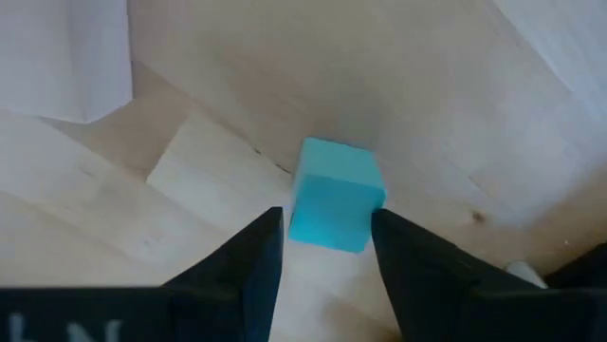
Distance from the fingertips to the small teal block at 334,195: 12 mm.
